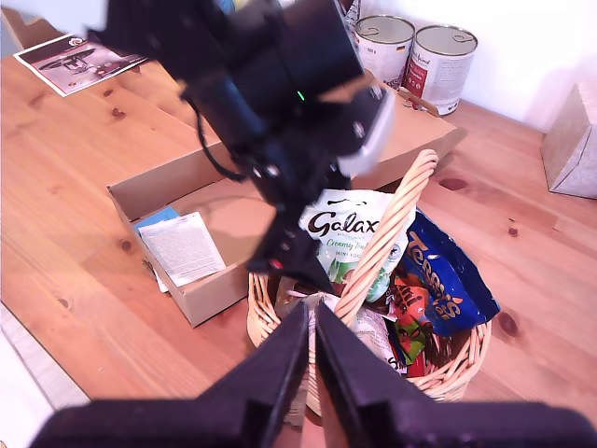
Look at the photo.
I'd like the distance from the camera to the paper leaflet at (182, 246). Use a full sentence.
The distance from the camera to the paper leaflet at (182, 246) is 54.0 cm.
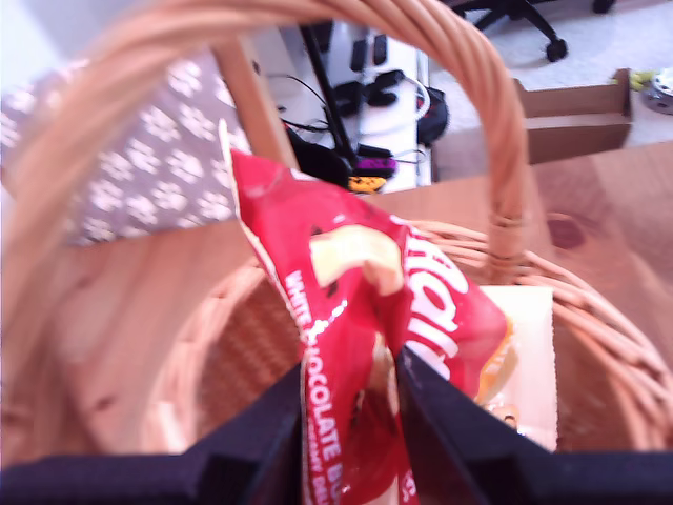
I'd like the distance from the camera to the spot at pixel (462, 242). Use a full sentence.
The distance from the camera to the spot at pixel (462, 242) is 23.1 cm.
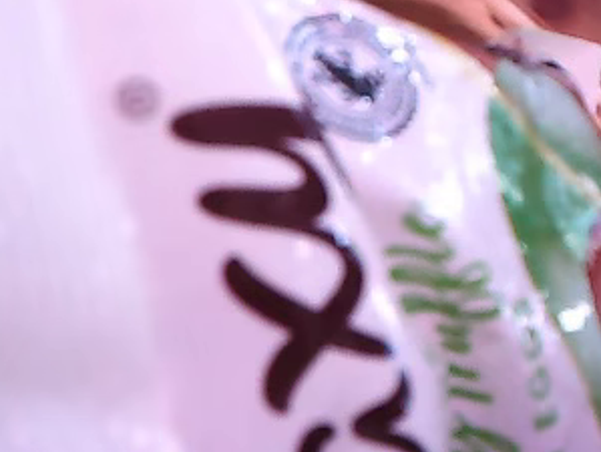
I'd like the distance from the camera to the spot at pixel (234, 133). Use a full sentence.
The distance from the camera to the spot at pixel (234, 133) is 7.2 cm.
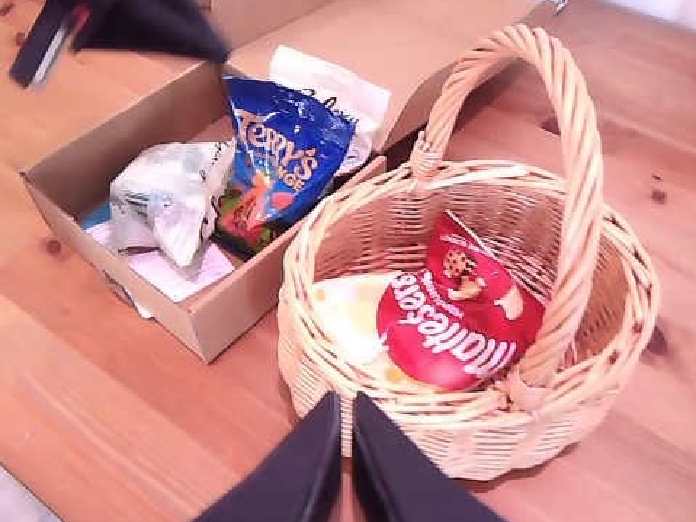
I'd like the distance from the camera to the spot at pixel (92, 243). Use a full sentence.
The distance from the camera to the spot at pixel (92, 243) is 47.0 cm.
